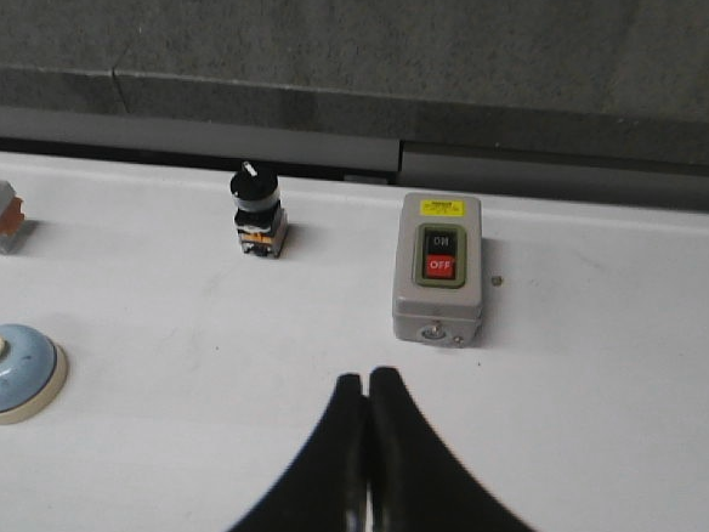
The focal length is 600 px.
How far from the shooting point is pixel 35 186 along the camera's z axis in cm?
52.3

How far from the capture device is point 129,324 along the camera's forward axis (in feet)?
1.419

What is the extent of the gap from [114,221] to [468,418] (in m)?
0.321

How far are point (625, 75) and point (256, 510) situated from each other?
1.546 feet

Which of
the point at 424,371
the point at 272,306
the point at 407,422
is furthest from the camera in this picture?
the point at 272,306

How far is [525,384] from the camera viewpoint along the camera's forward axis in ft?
1.301

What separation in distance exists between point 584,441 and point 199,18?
0.442 m

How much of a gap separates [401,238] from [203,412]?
175 mm

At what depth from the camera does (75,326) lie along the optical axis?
0.433 m

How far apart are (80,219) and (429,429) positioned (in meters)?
0.477

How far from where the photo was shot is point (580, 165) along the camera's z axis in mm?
479

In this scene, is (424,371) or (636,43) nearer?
(424,371)

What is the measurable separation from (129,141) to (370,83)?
0.231 meters

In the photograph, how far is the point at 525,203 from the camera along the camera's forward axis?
50.2 centimetres

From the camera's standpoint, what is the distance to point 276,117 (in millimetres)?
468

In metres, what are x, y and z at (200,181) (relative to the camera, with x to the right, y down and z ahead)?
(-0.134, -0.074, 0.524)

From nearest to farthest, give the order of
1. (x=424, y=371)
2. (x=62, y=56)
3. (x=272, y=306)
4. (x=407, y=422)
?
(x=407, y=422) → (x=424, y=371) → (x=272, y=306) → (x=62, y=56)

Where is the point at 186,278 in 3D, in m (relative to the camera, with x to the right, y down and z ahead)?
(-0.128, 0.010, 0.458)

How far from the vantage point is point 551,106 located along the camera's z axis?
0.429 m

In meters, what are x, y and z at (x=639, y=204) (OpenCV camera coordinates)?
(0.239, -0.052, 0.502)

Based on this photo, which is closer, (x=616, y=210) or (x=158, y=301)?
(x=158, y=301)

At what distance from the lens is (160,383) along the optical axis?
0.402 metres

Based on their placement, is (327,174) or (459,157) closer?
(459,157)
